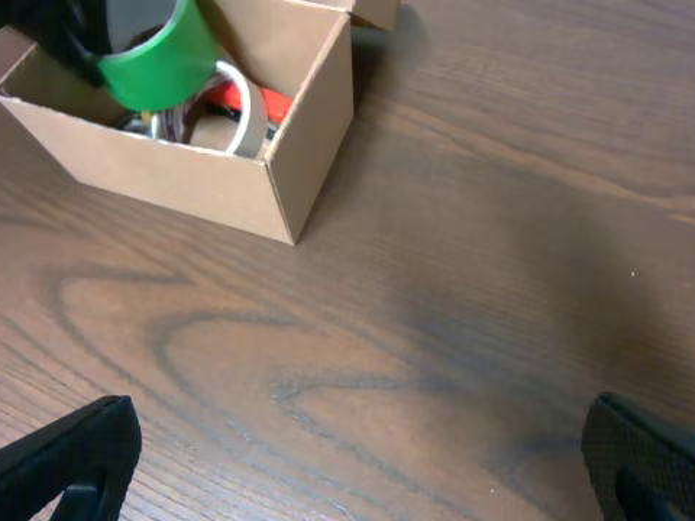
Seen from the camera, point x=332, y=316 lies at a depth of 12.7 inches.
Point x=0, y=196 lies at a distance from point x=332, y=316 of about 11.5 inches.
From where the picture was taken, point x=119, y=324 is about 12.9 inches away.
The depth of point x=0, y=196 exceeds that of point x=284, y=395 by 3.2 inches.
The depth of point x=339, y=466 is 11.0 inches.
